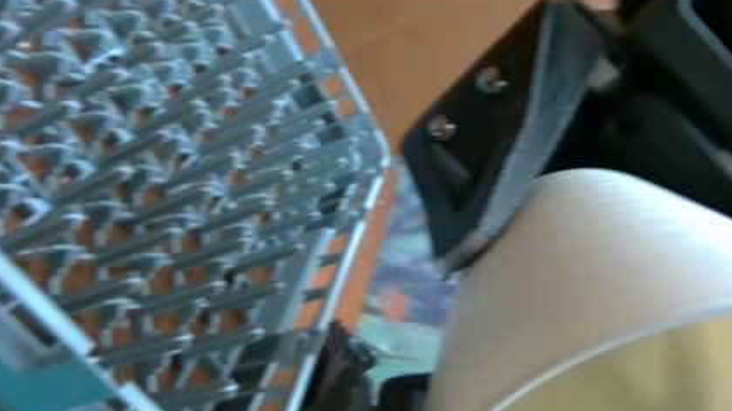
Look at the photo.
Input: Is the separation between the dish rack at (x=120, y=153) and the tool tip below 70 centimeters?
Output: yes
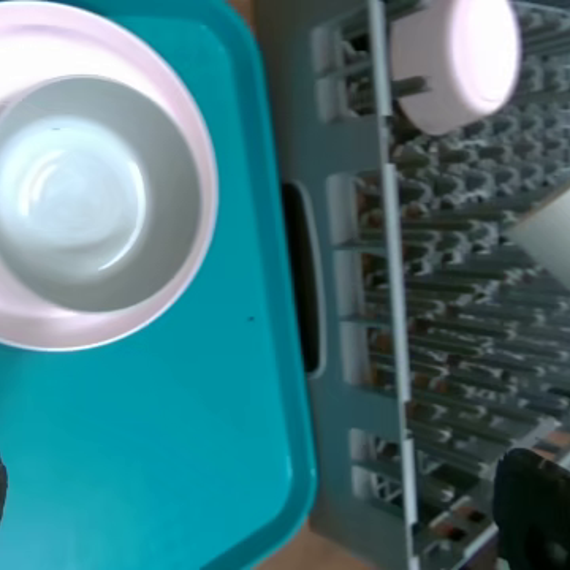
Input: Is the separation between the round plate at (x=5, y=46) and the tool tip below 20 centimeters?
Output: no
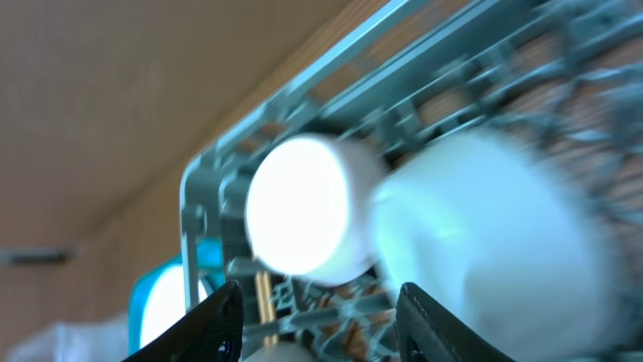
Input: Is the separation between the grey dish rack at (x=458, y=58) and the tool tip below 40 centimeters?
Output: yes
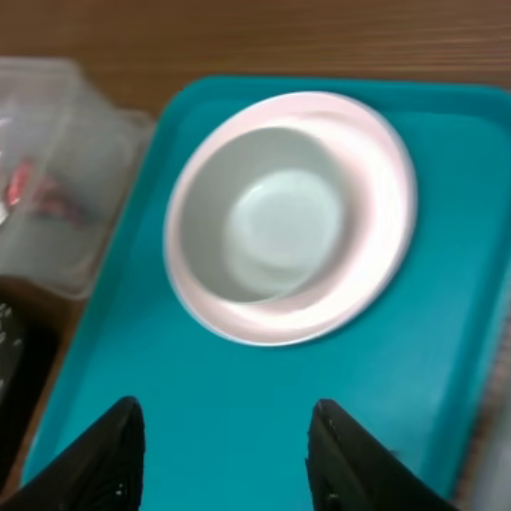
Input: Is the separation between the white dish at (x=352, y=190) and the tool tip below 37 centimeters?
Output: yes
